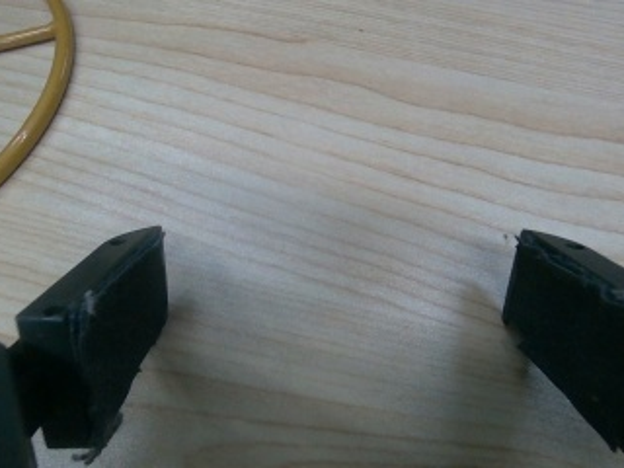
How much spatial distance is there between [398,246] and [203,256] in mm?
58

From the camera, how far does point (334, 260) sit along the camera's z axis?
0.410 ft

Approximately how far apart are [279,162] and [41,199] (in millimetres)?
76

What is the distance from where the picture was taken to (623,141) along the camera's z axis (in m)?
0.144

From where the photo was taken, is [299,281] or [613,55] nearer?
[299,281]

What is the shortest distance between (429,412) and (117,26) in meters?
0.173

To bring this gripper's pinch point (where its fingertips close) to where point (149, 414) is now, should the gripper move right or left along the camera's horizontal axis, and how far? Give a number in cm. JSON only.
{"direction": "left", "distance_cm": 4.6}

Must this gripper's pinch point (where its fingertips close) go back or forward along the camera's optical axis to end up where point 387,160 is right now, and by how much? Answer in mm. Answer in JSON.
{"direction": "forward", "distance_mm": 26}

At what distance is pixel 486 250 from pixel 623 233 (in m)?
0.042

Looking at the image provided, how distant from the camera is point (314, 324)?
0.117 meters

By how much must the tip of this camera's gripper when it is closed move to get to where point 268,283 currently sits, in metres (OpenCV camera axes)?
(-0.017, 0.008, 0.009)

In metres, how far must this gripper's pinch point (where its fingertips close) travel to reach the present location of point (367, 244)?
0.019

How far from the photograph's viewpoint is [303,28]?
163 mm

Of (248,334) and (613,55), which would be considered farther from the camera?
(613,55)

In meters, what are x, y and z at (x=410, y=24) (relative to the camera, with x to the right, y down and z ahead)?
(0.038, -0.081, 0.165)

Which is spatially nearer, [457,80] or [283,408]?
[283,408]

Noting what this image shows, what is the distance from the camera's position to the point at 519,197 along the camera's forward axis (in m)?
0.135

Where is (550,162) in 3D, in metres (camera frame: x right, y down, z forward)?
(0.077, -0.023, 0.140)

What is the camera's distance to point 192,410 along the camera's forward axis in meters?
0.108

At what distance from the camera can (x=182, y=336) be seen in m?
0.115

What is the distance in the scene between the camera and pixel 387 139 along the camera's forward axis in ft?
0.467

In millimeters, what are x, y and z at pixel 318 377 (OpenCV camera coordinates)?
(2, 38, 112)

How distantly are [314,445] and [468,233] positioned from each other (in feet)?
0.244

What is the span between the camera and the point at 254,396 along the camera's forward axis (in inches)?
4.31

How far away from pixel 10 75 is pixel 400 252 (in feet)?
0.501
